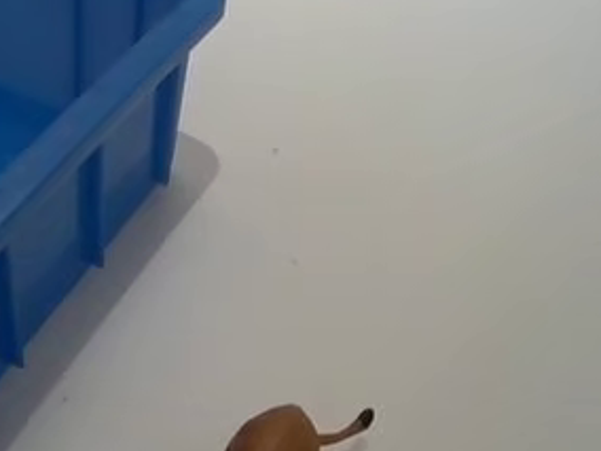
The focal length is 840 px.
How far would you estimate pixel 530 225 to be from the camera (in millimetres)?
327

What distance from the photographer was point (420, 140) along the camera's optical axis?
0.351m

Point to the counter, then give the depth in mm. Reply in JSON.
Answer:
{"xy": [551, 255], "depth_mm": 317}

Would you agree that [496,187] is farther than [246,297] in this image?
Yes

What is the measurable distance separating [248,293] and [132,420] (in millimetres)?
64

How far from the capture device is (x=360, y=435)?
24.4 cm

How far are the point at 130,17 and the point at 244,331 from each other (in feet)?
0.365

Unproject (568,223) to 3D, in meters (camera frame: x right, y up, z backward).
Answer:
(0.098, -0.001, -0.331)

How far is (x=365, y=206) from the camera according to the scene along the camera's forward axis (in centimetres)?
31.7

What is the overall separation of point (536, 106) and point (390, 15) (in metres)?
0.081

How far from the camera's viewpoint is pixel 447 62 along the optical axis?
0.395m

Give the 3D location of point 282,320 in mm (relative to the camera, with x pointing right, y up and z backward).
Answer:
(-6, -31, -269)

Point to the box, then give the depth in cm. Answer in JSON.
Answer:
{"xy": [189, 1], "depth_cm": 25.9}

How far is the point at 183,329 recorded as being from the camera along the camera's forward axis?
0.257m

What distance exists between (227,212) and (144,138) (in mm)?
44

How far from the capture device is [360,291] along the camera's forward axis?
0.287 meters

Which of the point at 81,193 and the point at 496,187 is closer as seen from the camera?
the point at 81,193

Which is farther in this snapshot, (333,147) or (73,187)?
(333,147)

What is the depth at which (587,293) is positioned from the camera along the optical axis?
12.09 inches
